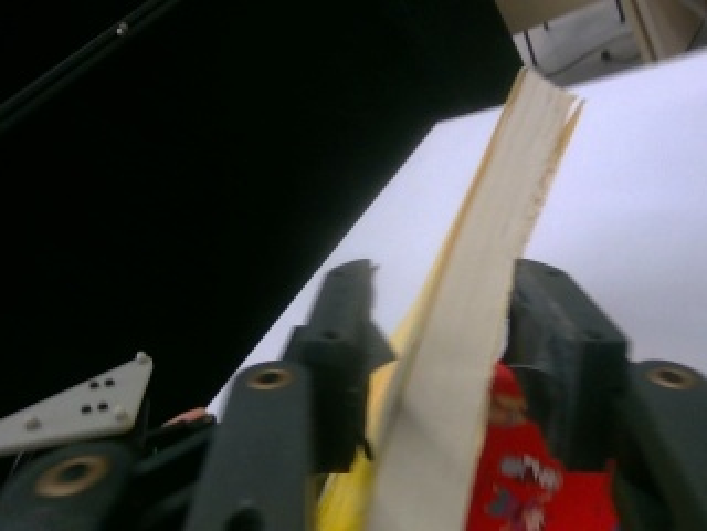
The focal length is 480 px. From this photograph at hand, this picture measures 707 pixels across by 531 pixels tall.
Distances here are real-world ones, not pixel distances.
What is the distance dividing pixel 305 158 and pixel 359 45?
391 mm

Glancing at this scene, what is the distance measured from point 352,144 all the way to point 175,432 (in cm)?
118.6

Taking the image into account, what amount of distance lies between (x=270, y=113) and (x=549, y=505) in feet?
4.02

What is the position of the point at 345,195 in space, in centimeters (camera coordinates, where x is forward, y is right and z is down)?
(139.6, -2.0, -20.1)

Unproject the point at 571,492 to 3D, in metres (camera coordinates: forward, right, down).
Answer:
(0.194, 0.092, 0.096)

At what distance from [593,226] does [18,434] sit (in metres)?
0.34

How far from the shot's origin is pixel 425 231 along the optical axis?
0.45 meters

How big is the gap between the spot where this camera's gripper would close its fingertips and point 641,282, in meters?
0.20

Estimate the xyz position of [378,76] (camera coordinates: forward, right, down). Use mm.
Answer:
(1453, 79, -573)

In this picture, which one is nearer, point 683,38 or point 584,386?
point 584,386

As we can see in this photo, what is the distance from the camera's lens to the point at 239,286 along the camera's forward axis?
1230 mm

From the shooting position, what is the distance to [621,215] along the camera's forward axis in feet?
0.97

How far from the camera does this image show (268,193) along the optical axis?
1.27 metres

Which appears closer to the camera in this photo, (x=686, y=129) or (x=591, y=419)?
(x=591, y=419)

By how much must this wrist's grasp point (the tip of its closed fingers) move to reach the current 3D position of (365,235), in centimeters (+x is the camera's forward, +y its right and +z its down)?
(41.6, -0.5, -3.9)

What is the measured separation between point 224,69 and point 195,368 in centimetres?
72.8

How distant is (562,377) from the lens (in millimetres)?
72

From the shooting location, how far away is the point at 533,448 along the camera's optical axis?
0.716 ft

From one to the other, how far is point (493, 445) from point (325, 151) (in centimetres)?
121.1

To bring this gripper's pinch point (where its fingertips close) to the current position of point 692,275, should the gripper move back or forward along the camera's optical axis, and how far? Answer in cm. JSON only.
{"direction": "forward", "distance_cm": 12.4}

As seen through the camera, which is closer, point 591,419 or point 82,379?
point 591,419

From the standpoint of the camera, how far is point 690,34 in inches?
58.68

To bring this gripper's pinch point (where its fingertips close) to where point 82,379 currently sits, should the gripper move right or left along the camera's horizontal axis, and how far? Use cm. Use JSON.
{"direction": "left", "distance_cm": 58.2}

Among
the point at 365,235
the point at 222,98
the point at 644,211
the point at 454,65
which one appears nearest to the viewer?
the point at 644,211

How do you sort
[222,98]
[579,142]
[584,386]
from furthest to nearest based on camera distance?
[222,98], [579,142], [584,386]

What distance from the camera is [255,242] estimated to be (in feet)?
4.11

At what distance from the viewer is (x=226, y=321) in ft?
3.97
